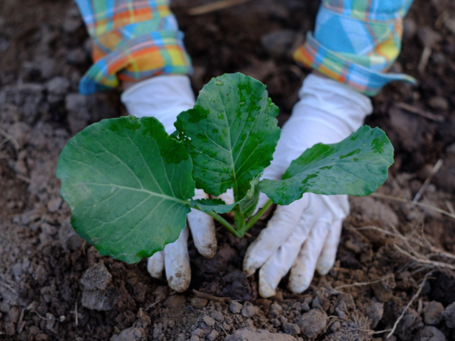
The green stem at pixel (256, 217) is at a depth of 19.3 inches.
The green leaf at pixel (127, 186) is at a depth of 16.6 inches.
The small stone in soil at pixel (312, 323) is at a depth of 18.0 inches.
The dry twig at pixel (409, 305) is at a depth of 19.1 inches.
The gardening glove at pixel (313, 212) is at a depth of 21.6 inches.
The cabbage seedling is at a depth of 17.7 inches.
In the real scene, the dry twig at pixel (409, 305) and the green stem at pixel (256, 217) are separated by 6.3 inches, point to point.
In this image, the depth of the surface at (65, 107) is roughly 26.0 inches.
